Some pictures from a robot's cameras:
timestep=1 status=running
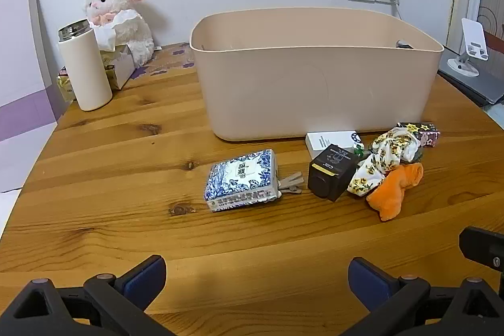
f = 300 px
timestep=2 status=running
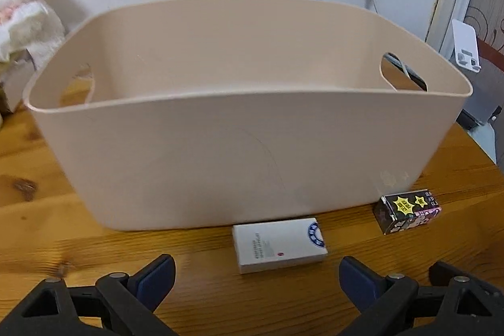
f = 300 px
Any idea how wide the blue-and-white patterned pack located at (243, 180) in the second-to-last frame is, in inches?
Looks like 2.6 in.

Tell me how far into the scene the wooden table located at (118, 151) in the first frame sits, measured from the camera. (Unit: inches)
The depth is 14.0 in.

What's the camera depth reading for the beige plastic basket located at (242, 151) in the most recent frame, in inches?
Its depth is about 5.9 in.

